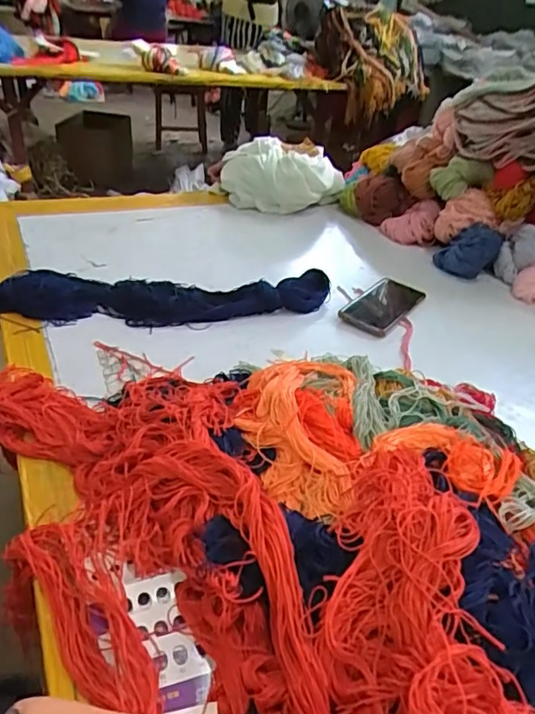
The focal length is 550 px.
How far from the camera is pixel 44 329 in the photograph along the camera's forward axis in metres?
0.685

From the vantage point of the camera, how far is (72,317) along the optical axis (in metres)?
0.709

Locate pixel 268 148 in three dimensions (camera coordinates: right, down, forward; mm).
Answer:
(3, -422, 1105)

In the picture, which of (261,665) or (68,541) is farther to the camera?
(68,541)

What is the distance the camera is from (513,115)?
92.5cm

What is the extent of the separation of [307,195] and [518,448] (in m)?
0.708

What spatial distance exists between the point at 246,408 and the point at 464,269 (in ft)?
1.896

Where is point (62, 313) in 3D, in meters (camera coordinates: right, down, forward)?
(-0.266, -0.056, 0.708)

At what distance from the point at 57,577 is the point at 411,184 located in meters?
0.952

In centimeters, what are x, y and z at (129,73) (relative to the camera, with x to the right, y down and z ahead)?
(-56.3, -115.3, 222.2)

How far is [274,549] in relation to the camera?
1.245 feet

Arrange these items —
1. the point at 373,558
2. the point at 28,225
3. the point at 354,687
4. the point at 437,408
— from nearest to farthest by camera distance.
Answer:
the point at 354,687, the point at 373,558, the point at 437,408, the point at 28,225

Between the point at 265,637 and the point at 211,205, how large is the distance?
0.898 meters

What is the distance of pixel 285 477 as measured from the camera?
18.15 inches

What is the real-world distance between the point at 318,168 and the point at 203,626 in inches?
36.82

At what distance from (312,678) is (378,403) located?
25.2 centimetres

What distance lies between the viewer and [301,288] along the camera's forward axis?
794 mm

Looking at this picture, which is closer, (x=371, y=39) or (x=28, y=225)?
(x=28, y=225)

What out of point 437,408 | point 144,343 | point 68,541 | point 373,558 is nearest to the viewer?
point 373,558

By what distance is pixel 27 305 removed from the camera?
2.340ft

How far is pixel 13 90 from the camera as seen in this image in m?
2.374

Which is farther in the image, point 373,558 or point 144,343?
point 144,343

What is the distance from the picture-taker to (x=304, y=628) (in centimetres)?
34.8
